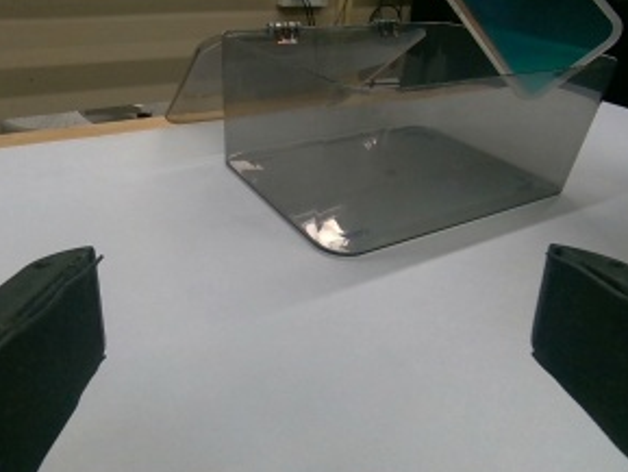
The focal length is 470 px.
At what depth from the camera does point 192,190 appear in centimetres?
33.4

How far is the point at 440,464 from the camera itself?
6.81 inches

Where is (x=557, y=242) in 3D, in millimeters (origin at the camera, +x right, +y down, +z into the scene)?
(154, 4, 316)

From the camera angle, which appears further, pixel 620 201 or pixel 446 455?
pixel 620 201

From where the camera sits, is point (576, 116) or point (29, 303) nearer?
point (29, 303)

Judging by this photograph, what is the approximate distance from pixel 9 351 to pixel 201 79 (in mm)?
370

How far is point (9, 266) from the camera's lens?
0.790 feet

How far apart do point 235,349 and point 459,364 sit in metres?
0.100

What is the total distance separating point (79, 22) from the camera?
121.7 cm

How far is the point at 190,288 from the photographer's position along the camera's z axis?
0.241 meters

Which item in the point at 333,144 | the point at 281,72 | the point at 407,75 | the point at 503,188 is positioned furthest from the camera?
the point at 407,75

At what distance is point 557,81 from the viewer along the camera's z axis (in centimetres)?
30.3

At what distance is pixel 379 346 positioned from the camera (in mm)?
219

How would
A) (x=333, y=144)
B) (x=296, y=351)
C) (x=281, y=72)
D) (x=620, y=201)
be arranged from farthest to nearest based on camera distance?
(x=620, y=201) > (x=281, y=72) > (x=333, y=144) > (x=296, y=351)

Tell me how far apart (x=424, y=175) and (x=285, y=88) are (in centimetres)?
9.4

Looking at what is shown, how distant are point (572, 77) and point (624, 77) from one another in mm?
1173

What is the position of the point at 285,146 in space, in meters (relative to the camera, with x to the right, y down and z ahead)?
(-0.018, -0.054, 0.287)

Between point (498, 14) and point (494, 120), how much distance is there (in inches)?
4.98

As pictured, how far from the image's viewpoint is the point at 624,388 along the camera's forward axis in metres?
0.080

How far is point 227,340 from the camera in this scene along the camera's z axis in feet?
0.697

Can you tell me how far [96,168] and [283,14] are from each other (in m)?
1.356

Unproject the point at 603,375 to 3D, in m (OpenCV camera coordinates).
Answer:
(0.048, 0.023, 0.084)

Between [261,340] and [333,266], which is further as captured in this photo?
[333,266]
